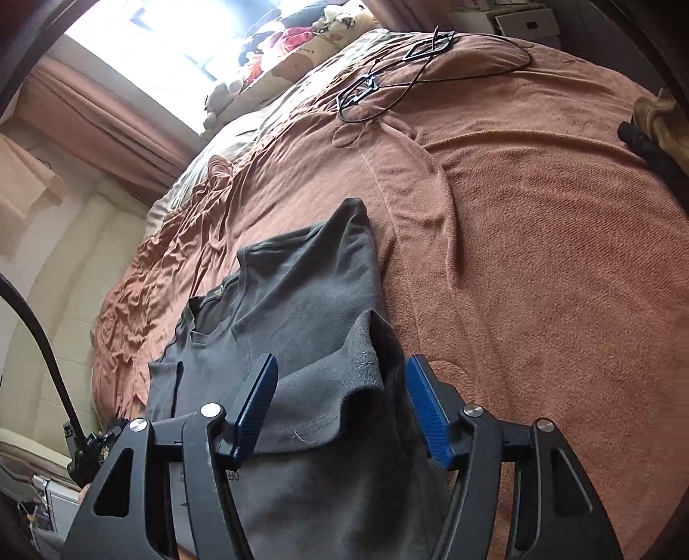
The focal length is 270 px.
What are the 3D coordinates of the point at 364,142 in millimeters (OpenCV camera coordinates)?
(24, -197, 327)

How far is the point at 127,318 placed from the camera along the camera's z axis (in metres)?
0.755

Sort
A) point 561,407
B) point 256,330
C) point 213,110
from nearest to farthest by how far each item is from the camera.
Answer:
1. point 561,407
2. point 256,330
3. point 213,110

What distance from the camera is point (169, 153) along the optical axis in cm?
121.0

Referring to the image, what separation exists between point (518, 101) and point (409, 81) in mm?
167

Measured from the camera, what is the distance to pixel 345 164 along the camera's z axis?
0.331m

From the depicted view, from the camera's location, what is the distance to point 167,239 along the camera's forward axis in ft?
2.662

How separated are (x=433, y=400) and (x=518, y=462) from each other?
0.039 metres

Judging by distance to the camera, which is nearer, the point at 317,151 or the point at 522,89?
the point at 522,89

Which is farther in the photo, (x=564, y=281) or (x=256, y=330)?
(x=256, y=330)

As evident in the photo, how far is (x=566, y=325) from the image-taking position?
12.4 cm

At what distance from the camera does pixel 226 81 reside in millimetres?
1014

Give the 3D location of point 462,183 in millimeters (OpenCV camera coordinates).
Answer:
(104, -97, 220)

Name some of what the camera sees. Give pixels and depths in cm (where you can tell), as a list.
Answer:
- cable [397, 85]
- brown fleece blanket [538, 280]: 14.8 cm

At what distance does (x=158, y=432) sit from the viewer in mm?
65

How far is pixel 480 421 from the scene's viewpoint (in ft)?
0.239

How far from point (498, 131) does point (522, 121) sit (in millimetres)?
35

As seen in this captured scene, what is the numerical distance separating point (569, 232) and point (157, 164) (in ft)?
5.998
